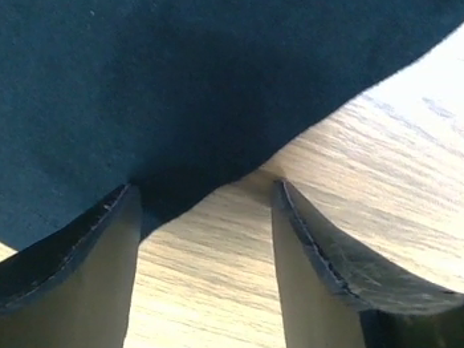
### How big is the sideways gap from the hand to the black fabric @ (58, 3), and which way? Round it. Tell me briefly.
Something like 0.03 meters left.

### How far off is the black fabric @ (58, 3) from whoever took this picture? Round it. Tell me briefly.
Estimated at 0.12 meters.

